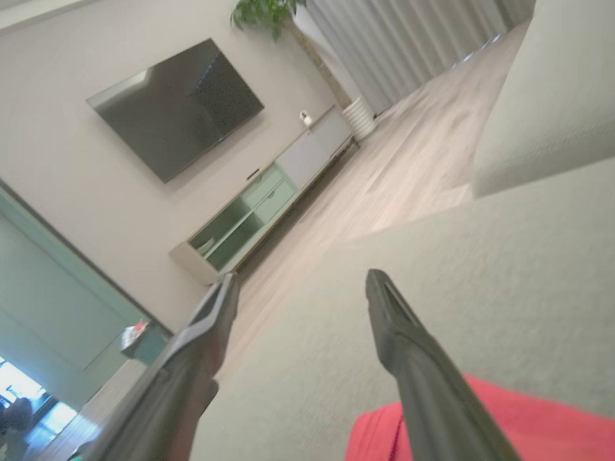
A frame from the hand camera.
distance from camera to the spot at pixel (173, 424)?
Approx. 58 mm

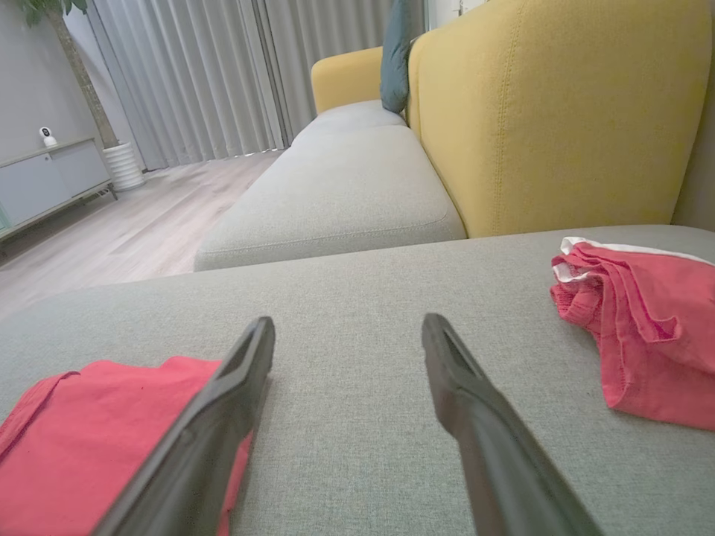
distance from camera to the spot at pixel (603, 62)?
Approx. 500 mm

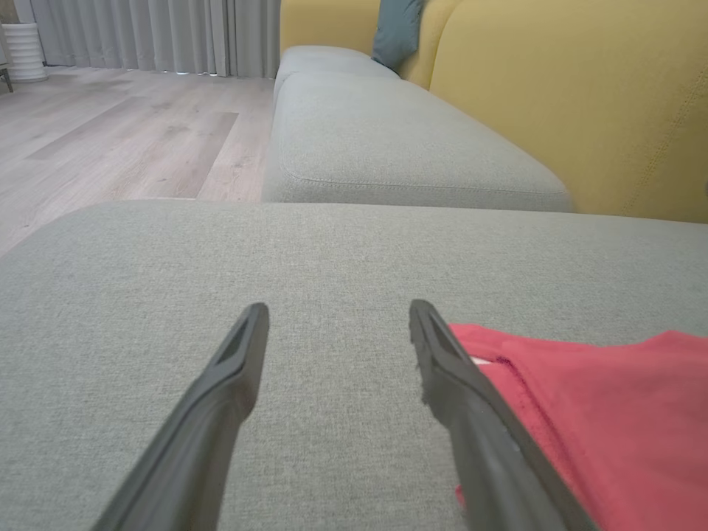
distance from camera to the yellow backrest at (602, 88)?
Approx. 669 mm

